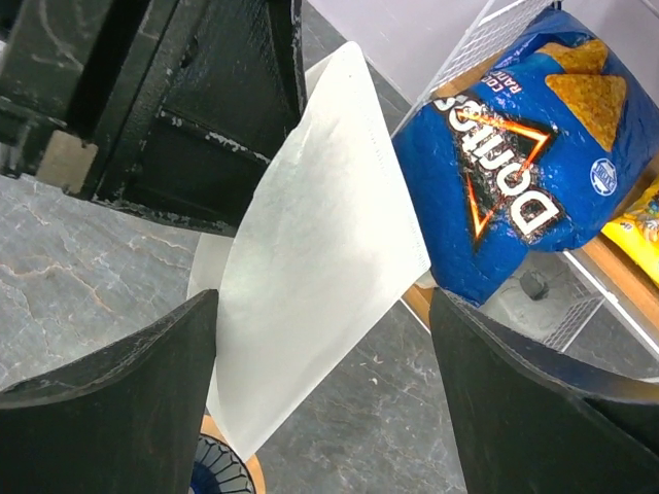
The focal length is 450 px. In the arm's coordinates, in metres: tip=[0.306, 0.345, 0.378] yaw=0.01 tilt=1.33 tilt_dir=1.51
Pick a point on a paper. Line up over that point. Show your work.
Paper: pixel (321, 259)
Spot straight below the gripper: (315, 310)
Error right in the picture: about -0.001 m
Error up in the picture: about 0.014 m
Picture right, in the arm's axes = (cos(yaw), sin(yaw)) = (cos(0.01), sin(0.01)) = (1.000, 0.010)
Picture up, in the arm's axes = (-sin(yaw), cos(yaw)) = (-0.010, 1.000)
Move = error right * picture right + error up * picture up = -0.001 * (1.000, 0.010) + 0.014 * (-0.010, 1.000) = (-0.001, 0.014) m
New position = tip + move = (0.306, 0.345) + (-0.001, 0.014) = (0.305, 0.359) m
Length of the move = sqrt((-0.001)^2 + 0.014^2) = 0.014 m
Lined up before moving (within 0.02 m)? 0.014 < 0.02, so yes
